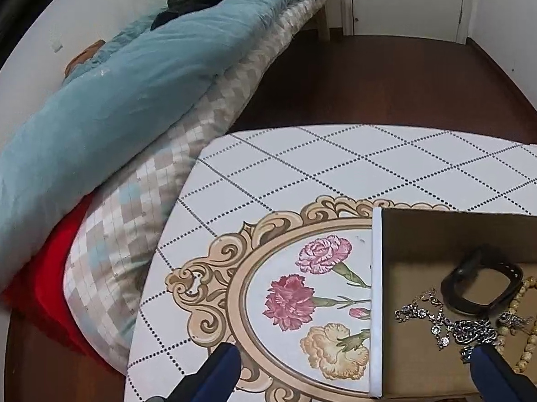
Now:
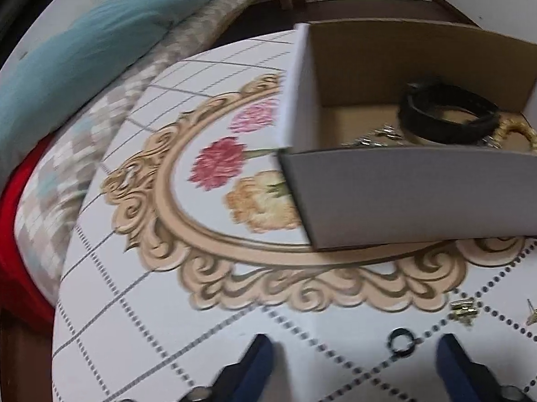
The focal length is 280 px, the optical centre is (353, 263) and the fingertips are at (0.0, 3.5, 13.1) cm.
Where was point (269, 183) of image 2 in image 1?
[337, 336]
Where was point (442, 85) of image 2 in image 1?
[482, 259]
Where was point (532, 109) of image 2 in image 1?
out of view
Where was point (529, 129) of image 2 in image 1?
out of view
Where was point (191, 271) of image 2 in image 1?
[276, 398]
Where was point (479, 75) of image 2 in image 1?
[515, 245]
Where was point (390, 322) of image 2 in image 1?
out of view
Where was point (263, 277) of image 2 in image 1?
out of view
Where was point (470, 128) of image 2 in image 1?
[495, 307]
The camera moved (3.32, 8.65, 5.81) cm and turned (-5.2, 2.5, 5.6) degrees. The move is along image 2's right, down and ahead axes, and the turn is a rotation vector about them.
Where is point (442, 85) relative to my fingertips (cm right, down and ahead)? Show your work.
Same point in image 1: (482, 259)
Lens distortion: too large to triangulate
Estimated depth ≈ 15.5 cm
Right of the camera ≈ 6.0 cm
Down from the camera ≈ -12.1 cm
From the fingertips = (right, down, depth) - fingertips = (6.0, -12.1, 15.5) - (0.0, 3.5, 13.1) = (6.0, -15.6, 2.4) cm
Between the fingers? no
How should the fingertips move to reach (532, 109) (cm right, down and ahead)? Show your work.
Same point in image 1: out of view, so can't triangulate
Estimated depth ≈ 16.3 cm
Right of the camera ≈ 14.1 cm
Down from the camera ≈ -12.2 cm
From the fingertips = (right, down, depth) - fingertips = (14.1, -12.2, 16.3) - (0.0, 3.5, 13.1) = (14.1, -15.7, 3.2) cm
Between the fingers? no
